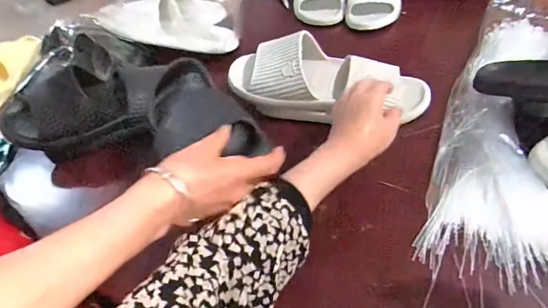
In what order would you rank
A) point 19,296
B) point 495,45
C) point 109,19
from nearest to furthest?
point 19,296, point 495,45, point 109,19

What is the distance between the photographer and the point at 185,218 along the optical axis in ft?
1.06

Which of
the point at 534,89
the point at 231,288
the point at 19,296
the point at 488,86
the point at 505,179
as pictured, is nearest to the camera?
the point at 19,296

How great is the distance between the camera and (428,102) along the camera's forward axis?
56.4 centimetres

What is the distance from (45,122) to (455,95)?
626 millimetres

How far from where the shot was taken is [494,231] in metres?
0.42

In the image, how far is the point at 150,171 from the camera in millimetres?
314

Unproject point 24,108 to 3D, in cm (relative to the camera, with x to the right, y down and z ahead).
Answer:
(-38.5, -7.0, 58.2)

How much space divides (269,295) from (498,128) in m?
0.39

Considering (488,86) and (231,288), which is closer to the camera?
(231,288)

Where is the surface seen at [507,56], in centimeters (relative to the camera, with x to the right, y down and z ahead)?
(37.2, -15.5, 59.4)

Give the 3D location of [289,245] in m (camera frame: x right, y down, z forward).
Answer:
(0.014, 0.083, 0.341)

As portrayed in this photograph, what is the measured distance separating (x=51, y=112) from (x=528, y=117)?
2.243 ft

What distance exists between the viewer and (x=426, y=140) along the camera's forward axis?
21.35 inches

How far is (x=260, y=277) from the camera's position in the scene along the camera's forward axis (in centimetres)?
32.8

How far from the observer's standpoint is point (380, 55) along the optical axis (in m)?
0.70

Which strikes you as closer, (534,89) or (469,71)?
(534,89)

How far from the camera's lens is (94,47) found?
705 mm

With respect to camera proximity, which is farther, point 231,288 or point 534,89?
point 534,89

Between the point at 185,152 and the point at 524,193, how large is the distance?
0.39 meters

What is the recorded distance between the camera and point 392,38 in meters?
0.73

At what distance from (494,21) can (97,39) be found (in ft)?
2.39

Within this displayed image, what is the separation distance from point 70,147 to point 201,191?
0.35m
